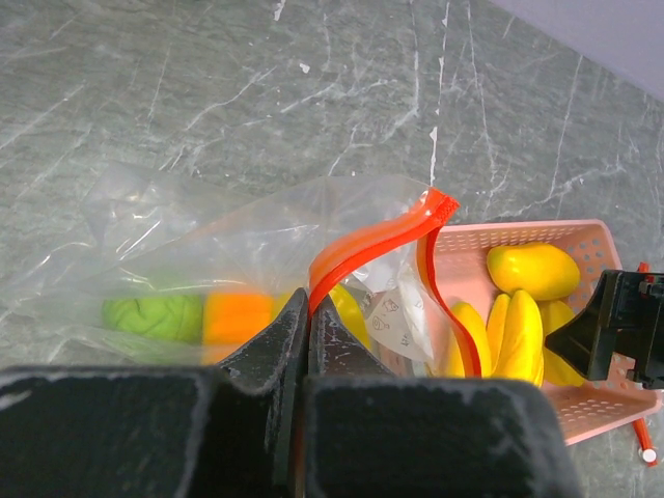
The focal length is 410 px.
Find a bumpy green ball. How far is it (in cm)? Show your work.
Pixel: (169, 316)
Edge pixels: (103, 319), (201, 319)
Apparent size = 201 - 103 = 98 px
True size: about 7.7 cm
Depth = focal length * true size / apparent size = 410 * 7.7 / 98 = 32.2 cm
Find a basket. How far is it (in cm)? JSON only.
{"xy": [593, 409], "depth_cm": 42.6}
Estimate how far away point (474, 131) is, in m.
0.54
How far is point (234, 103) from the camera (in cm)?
41.5
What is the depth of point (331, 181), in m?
0.43
